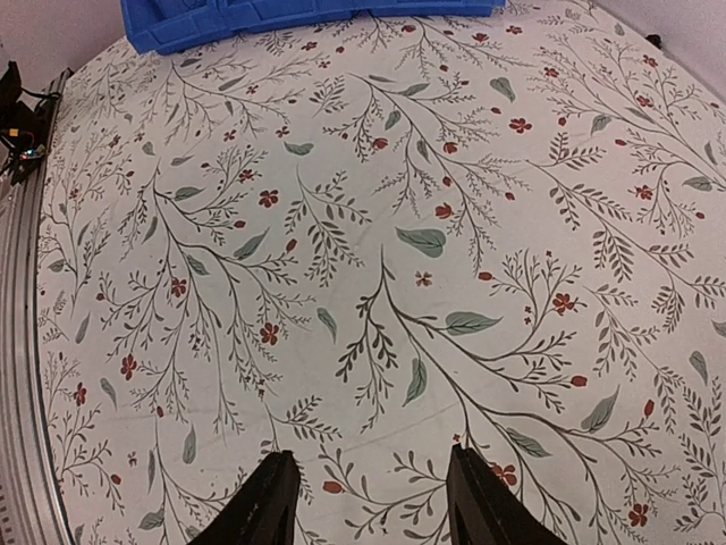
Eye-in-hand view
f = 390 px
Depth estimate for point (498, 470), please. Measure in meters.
Somewhere near 0.181 metres.

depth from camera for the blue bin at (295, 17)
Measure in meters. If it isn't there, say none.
It's about 0.351 metres away.

